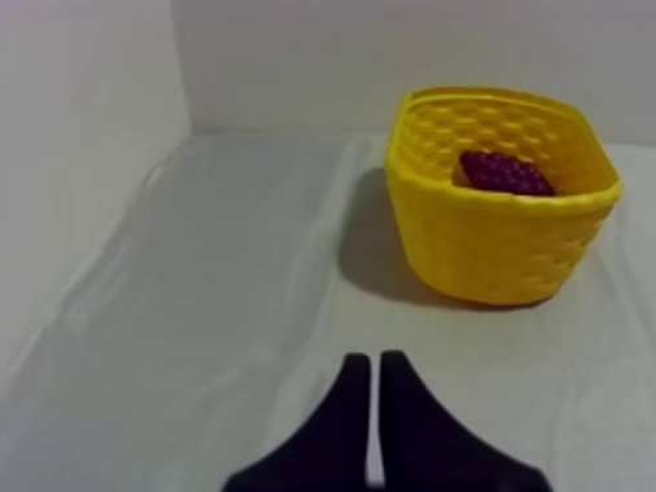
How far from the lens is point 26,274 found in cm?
40.3

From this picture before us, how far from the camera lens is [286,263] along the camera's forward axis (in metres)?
0.464

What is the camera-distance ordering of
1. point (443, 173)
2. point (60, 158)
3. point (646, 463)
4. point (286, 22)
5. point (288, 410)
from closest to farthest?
point (646, 463) → point (288, 410) → point (60, 158) → point (443, 173) → point (286, 22)

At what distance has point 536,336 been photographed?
35.5cm

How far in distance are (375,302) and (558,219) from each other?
0.161 m

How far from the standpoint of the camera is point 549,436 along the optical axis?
285 millimetres

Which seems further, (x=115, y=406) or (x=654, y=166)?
(x=654, y=166)

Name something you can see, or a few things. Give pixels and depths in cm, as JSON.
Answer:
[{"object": "grapes", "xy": [506, 173], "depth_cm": 48.2}, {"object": "basket", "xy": [499, 210], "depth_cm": 32.2}]

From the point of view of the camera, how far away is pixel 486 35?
1.962 feet

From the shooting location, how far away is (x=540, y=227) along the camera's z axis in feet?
1.068

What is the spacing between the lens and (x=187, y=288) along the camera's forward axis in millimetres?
452

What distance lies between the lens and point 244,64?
0.678 meters

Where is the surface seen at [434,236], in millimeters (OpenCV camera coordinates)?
(77, -7, 365)

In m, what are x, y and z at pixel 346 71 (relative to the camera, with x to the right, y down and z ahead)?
(0.023, -0.237, 0.660)

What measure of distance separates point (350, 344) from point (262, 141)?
40.0 centimetres

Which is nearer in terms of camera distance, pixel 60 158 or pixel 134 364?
pixel 134 364

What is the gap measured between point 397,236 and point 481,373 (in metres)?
0.177

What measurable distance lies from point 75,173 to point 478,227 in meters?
0.395
